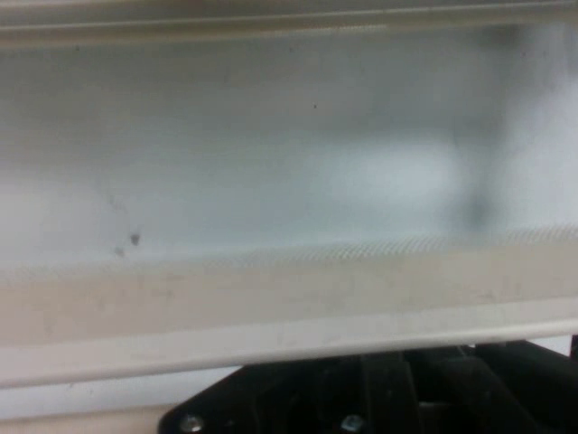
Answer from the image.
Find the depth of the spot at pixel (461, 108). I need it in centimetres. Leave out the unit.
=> 36.9
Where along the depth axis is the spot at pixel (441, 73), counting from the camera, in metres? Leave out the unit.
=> 0.374
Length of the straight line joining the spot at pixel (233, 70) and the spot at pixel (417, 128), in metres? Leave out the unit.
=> 0.128
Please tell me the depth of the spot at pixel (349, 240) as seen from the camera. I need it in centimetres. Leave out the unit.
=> 34.3
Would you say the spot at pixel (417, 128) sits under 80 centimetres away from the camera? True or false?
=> true
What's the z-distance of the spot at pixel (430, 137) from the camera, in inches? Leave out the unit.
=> 14.3
